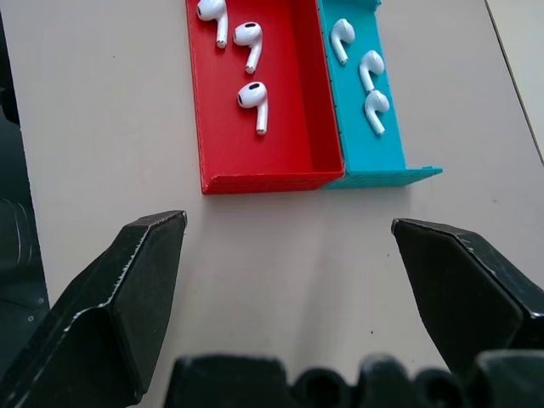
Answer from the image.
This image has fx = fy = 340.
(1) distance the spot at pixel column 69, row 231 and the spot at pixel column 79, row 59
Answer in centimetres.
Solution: 9.1 cm
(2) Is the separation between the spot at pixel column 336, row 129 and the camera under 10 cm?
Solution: no
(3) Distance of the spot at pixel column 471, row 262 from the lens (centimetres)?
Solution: 6.7 cm
